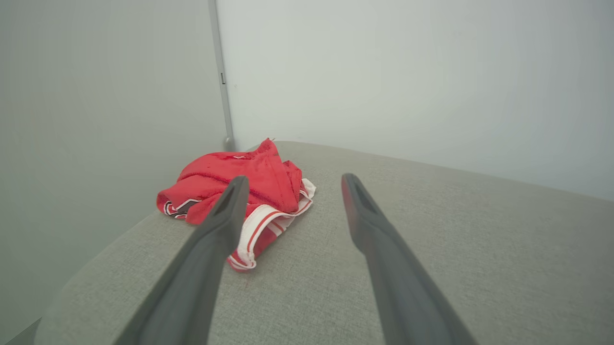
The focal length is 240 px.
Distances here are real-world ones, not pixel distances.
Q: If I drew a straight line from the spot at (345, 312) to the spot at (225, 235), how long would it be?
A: Best guess: 0.182 m.
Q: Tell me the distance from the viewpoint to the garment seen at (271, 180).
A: That's 0.321 m.
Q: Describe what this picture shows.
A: A crumpled red garment with white striped trim lies on a grey surface in front of pale walls, with two dark gripper fingers in the foreground.
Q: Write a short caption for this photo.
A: Gripper near a crumpled red garment
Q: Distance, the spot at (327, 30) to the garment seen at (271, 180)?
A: Roughly 0.495 m.
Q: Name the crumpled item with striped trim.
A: a red garment or cloth
